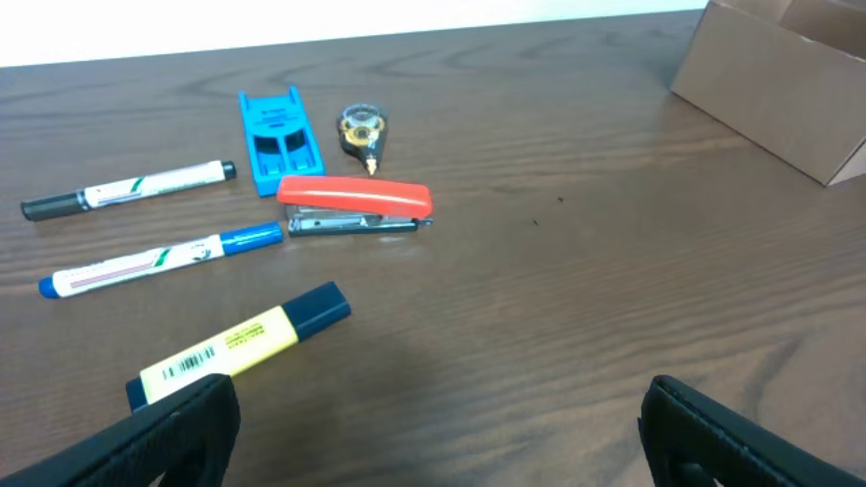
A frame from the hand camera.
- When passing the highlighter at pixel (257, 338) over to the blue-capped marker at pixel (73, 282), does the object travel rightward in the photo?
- no
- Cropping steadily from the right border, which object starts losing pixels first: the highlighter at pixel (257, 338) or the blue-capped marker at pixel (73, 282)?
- the highlighter
